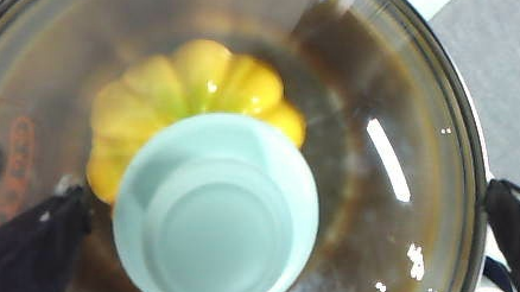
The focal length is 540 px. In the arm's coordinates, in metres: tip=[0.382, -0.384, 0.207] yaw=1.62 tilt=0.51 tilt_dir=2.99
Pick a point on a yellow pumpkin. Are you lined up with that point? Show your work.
Yellow pumpkin: at (197, 88)
Going straight down, the gripper lands at: (294, 200)
Offset right in the image ~ -0.024 m
Offset up in the image ~ 0.028 m
Image right, in the arm's axes = (cos(yaw), sin(yaw)) = (cos(1.62), sin(1.62)) = (-0.049, 0.999)
Image up, in the arm's axes = (-sin(yaw), cos(yaw)) = (-0.999, -0.049)
Move = offset right * image right + offset up * image up = -0.024 * (-0.049, 0.999) + 0.028 * (-0.999, -0.049) = (-0.027, -0.025) m
New position = tip + move = (0.382, -0.384) + (-0.027, -0.025) = (0.355, -0.409) m
Length of the move = sqrt((-0.027)**2 + (-0.025)**2) = 0.037 m
Lined up (within 0.02 m)? 0.037 >= 0.02, so no
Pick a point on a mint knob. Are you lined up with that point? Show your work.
Mint knob: at (215, 213)
Going straight down, the gripper lands at: (294, 200)
Offset right in the image ~ -0.017 m
Offset up in the image ~ 0.000 m
Image right, in the arm's axes = (cos(yaw), sin(yaw)) = (cos(1.62), sin(1.62)) = (-0.049, 0.999)
Image up, in the arm's axes = (-sin(yaw), cos(yaw)) = (-0.999, -0.049)
Move = offset right * image right + offset up * image up = -0.017 * (-0.049, 0.999) + 0.000 * (-0.999, -0.049) = (0.001, -0.017) m
New position = tip + move = (0.382, -0.384) + (0.001, -0.017) = (0.383, -0.401) m
Length of the move = sqrt(0.001**2 + (-0.017)**2) = 0.017 m
Lined up (within 0.02 m)? 0.017 < 0.02, so yes
